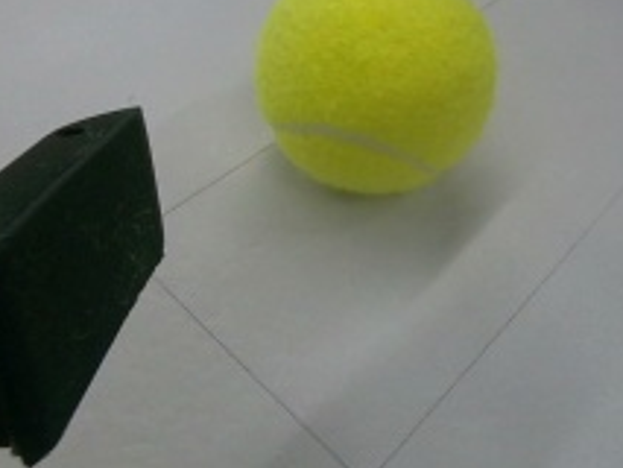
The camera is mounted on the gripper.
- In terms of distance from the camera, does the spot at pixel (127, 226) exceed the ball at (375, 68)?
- no
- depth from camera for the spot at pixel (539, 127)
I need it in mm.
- 207 mm
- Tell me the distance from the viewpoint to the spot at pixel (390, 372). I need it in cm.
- 15.3 cm
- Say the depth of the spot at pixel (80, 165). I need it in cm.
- 8.0 cm
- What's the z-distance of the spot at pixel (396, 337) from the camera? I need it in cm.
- 15.9 cm
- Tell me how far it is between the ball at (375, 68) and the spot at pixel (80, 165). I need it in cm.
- 8.3 cm
